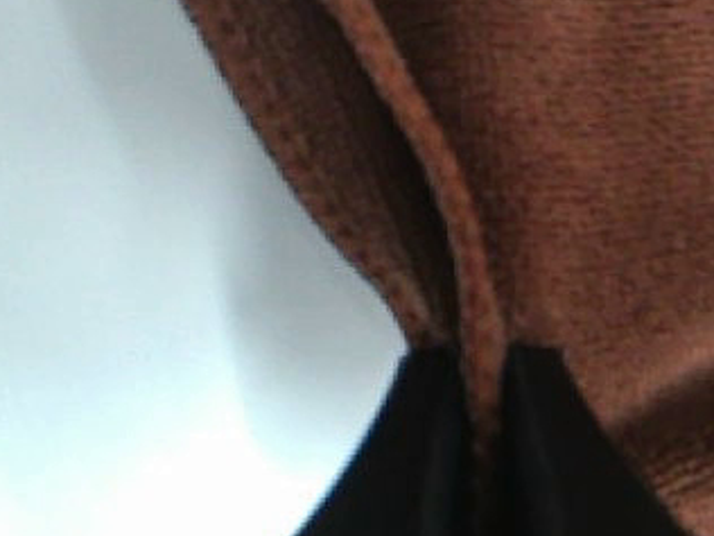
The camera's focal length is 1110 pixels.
- nearer the camera? the point at (382, 433) or the point at (125, 362)
= point at (382, 433)
- How far into the scene is the point at (222, 525), counting from the camera? Give it in mm. Digits only.
= 162
- Give me the depth of the point at (141, 297). Give it in mm. Digits only.
= 144
- How far away does the point at (699, 308) sit from the point where this was shot? Give it in mm. Digits only.
= 151
- Tell me the distance from the viewpoint to the point at (145, 512). Give it in mm. Digits only.
= 156
- What depth does the camera see the point at (39, 408) at? Give it in mm. Digits only.
= 145
- Roughly how far is the point at (222, 525) from the point at (141, 297) in the actual scene? Give it in mm. Digits only.
= 37
